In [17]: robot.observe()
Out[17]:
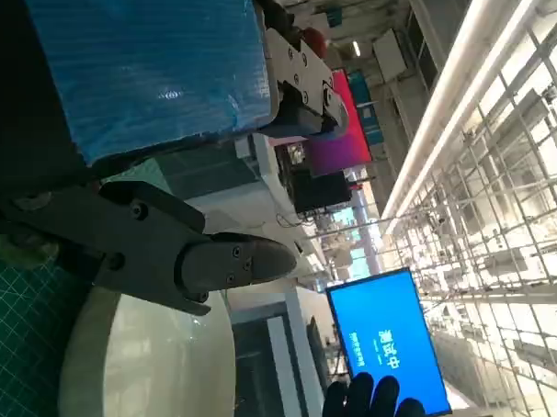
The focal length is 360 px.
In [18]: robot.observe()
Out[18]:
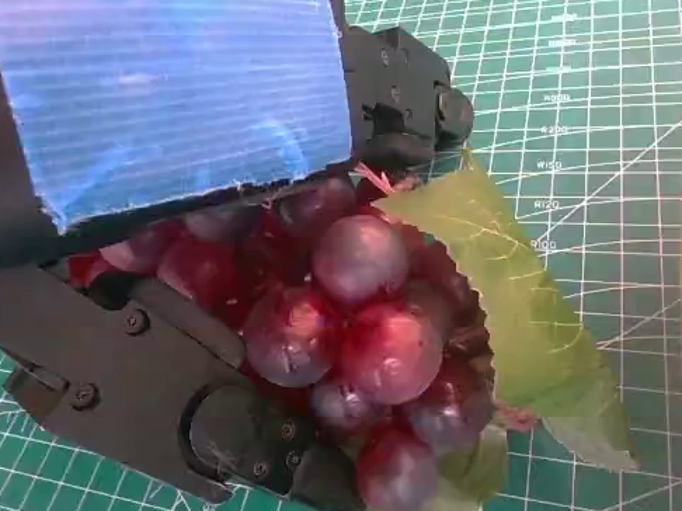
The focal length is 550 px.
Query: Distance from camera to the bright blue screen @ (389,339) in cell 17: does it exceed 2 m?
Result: no
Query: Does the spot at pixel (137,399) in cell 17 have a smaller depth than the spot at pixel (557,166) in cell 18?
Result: no
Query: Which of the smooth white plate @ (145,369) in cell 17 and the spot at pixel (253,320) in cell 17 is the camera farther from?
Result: the spot at pixel (253,320) in cell 17
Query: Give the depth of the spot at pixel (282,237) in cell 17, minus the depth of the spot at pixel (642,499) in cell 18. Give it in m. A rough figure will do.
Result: 3.1 m
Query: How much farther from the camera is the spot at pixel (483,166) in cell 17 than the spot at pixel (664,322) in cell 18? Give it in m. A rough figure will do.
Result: 4.4 m
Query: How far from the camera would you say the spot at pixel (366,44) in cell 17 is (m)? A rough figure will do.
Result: 5.8 m
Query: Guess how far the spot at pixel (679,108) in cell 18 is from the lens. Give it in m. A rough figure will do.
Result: 0.2 m
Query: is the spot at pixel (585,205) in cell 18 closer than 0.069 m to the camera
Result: no
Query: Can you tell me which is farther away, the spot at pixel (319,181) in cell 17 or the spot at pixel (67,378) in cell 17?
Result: the spot at pixel (319,181) in cell 17
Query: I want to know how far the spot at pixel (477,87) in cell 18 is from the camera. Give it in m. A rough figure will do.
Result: 0.2 m
